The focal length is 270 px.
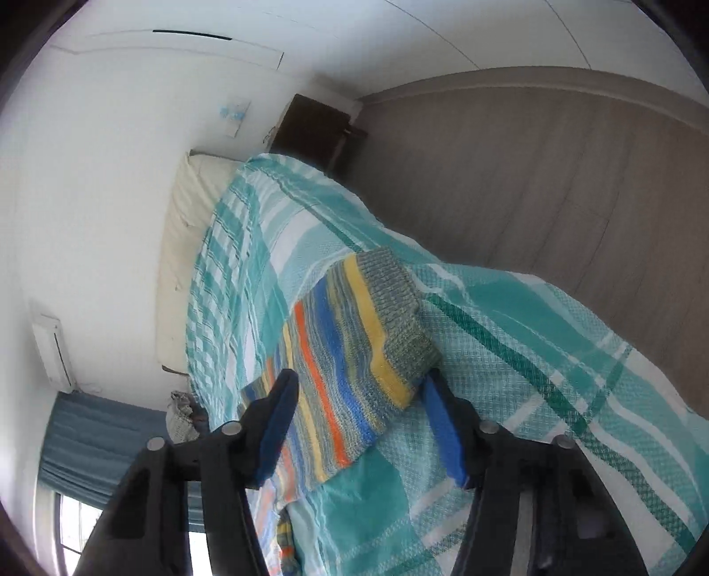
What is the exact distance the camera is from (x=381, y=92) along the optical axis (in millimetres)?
1141

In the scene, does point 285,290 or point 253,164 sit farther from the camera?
point 253,164

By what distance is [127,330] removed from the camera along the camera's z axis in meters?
1.609

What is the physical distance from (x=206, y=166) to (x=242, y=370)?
1354mm

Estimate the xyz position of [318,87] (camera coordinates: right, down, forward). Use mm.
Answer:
(-249, -1345, 1288)

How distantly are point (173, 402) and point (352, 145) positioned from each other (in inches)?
103.69

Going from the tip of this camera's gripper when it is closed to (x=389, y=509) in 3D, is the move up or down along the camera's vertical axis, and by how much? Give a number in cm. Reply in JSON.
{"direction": "down", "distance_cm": 5.6}

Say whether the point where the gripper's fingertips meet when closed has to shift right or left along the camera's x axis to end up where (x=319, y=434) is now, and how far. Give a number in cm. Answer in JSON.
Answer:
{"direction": "left", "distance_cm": 2.4}

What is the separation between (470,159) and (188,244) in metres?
1.520

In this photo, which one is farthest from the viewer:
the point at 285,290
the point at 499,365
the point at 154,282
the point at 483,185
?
the point at 154,282

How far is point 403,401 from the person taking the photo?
0.105m

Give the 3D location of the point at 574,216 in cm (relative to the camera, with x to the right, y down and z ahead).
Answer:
(47.8, -19.2, 43.7)

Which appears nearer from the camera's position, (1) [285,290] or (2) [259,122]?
(1) [285,290]

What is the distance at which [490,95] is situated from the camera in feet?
2.049

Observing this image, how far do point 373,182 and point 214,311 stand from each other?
3.322 ft

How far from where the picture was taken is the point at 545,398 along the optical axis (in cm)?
8.1

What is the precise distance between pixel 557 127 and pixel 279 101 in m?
1.524

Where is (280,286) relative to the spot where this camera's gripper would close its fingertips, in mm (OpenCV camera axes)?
(-75, -54, 122)

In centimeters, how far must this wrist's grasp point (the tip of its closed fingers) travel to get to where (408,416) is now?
3.0

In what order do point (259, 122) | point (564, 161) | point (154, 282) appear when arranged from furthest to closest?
point (154, 282), point (259, 122), point (564, 161)

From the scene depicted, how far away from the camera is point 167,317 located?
1.547 meters

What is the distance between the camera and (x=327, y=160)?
1.311 metres

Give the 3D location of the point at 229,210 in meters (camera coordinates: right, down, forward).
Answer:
(-0.644, -0.466, 1.194)

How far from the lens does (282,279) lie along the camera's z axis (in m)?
0.248

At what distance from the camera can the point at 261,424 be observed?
0.074 m

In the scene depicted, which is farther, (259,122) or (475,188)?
(259,122)

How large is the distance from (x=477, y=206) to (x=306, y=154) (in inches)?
38.12
